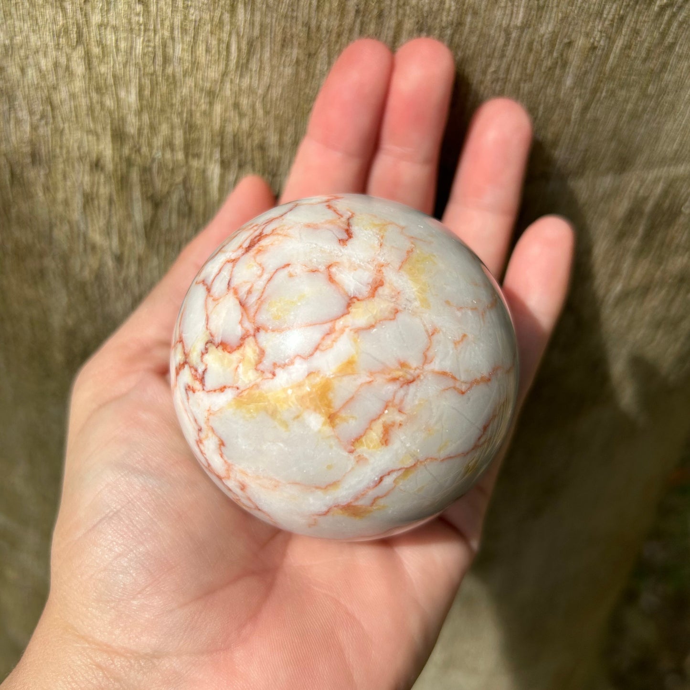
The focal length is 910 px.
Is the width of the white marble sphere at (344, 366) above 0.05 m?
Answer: yes
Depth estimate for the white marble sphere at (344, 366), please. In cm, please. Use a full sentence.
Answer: In camera coordinates, the white marble sphere at (344, 366) has a depth of 18.1 cm.
